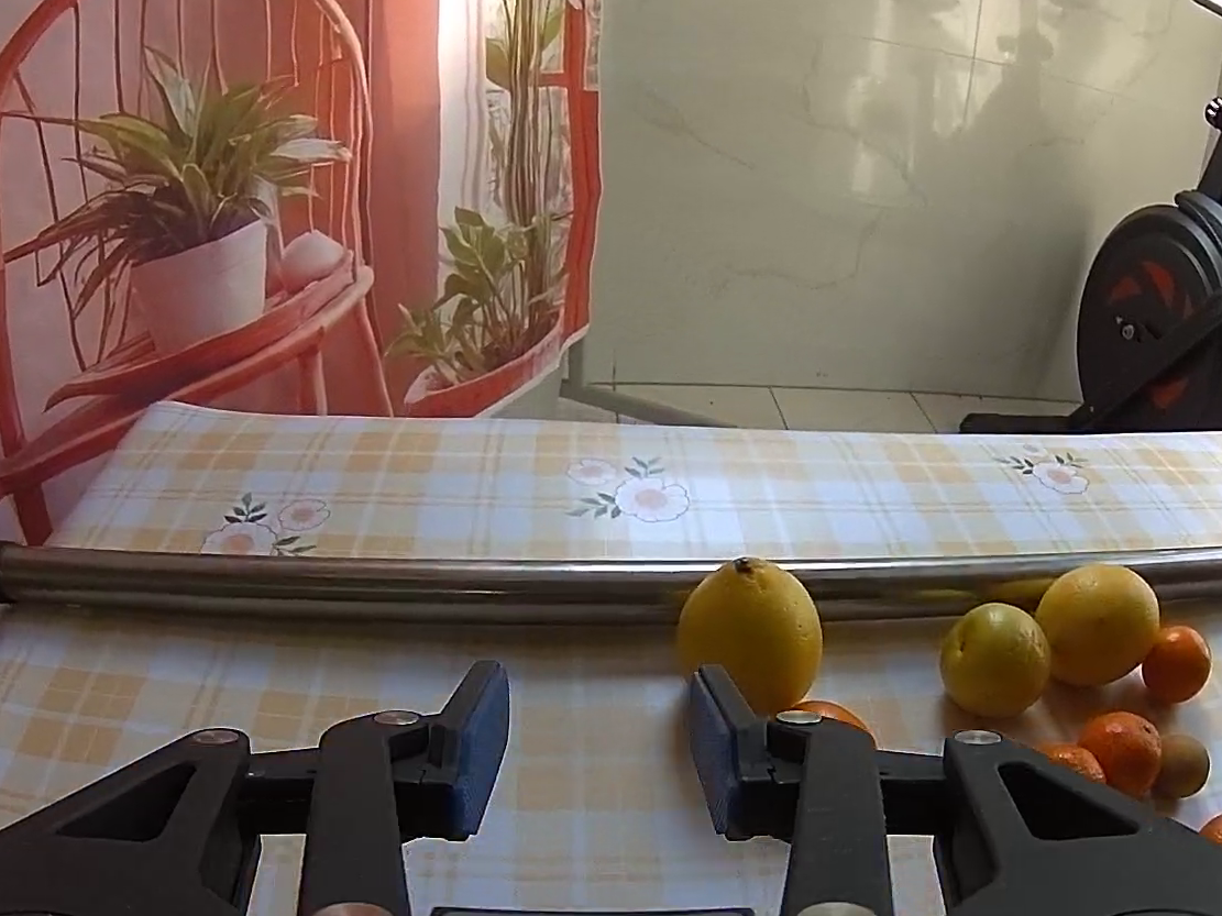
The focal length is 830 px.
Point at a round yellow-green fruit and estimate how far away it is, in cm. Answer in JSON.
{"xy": [747, 619], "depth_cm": 27.9}
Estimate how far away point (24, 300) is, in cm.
45.1
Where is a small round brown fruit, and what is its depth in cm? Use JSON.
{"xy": [1180, 779], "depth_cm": 25.4}
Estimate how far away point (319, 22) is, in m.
0.598
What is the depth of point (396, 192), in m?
0.780
